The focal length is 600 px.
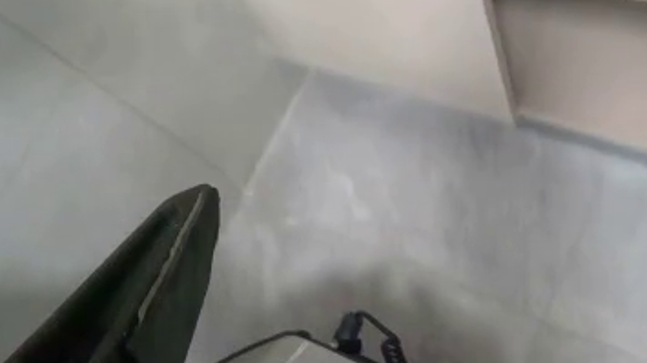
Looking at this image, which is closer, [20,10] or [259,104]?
[20,10]

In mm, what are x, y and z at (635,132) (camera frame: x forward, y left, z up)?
(706, -388, 63)

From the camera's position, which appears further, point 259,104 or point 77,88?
point 259,104

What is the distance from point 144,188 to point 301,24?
329mm

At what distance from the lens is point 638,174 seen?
81.8 cm

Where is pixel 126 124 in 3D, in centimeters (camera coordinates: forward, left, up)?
(85.4, 25.9, 7.4)

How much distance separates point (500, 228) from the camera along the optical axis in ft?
2.872

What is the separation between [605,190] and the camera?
828 millimetres

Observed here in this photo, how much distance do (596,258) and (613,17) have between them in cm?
32.8

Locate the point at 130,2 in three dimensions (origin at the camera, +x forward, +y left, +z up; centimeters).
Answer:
(79.1, 23.3, 21.9)

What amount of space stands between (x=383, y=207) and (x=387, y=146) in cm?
10.6

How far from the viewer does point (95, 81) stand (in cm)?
79.4

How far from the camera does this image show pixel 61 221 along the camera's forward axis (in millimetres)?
831

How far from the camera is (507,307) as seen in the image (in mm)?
829

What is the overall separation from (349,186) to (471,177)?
20.6 centimetres

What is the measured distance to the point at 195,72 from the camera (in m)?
0.914

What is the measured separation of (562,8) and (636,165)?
25.1 cm

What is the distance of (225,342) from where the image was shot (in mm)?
1006

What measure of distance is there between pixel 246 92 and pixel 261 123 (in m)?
0.071

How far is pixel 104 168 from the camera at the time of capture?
850 millimetres
